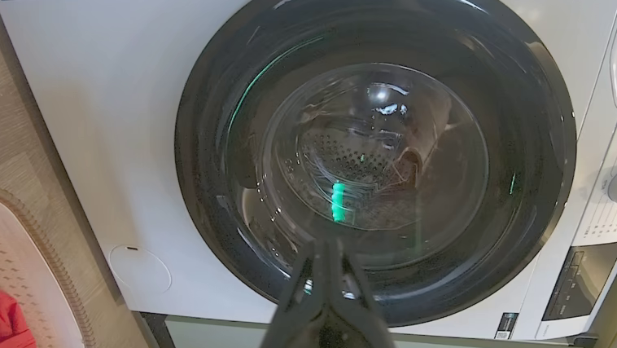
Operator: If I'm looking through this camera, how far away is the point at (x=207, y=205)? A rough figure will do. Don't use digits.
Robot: fifty-four centimetres
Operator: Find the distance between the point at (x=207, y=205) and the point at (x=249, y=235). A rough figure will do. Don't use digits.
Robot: seven centimetres
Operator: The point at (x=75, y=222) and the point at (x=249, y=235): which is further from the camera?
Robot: the point at (x=75, y=222)
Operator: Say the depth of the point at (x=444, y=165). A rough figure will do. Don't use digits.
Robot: forty-nine centimetres
